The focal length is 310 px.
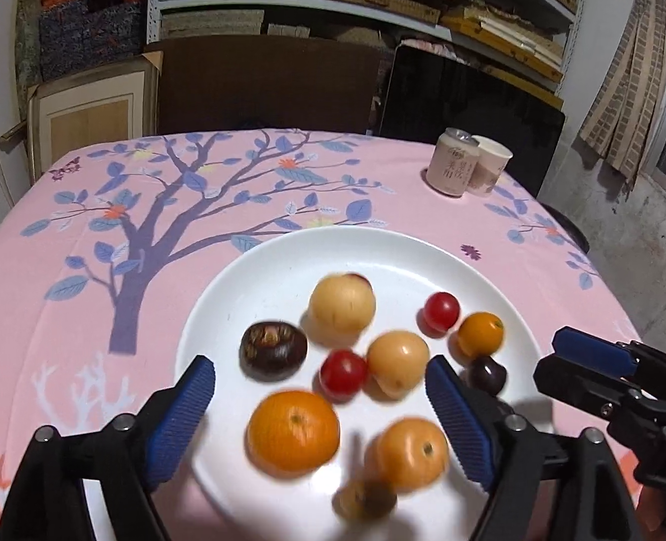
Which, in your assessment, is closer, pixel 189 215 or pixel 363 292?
pixel 363 292

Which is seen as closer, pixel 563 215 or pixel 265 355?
pixel 265 355

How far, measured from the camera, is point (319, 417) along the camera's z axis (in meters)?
0.14

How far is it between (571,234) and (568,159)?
0.45 metres

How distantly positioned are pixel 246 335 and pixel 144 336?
3.27 inches

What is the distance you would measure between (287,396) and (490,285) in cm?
19.8

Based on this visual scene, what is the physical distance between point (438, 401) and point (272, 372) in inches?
4.18

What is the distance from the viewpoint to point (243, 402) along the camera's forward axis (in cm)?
16.7

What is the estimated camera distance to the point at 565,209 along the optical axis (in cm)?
131.4

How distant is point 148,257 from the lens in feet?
0.78

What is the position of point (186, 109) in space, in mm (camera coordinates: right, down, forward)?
(-546, -615, 955)

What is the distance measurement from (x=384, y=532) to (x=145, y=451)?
14.0 cm

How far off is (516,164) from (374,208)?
1377mm

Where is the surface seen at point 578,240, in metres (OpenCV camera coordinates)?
(1.183, -0.153, 1.134)

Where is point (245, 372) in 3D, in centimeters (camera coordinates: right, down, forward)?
(-5.5, 6.4, 18.1)

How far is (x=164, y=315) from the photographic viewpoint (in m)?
0.20

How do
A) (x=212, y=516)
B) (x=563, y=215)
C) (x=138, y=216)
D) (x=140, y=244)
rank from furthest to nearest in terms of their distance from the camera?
(x=563, y=215) → (x=138, y=216) → (x=140, y=244) → (x=212, y=516)

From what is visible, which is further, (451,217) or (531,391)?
(451,217)

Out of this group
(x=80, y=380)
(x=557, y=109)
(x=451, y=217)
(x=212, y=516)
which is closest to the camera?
(x=212, y=516)

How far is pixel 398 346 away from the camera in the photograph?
0.577 ft

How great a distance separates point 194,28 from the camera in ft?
2.63

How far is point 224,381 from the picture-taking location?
0.17m

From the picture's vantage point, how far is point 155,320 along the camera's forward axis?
20.0 cm
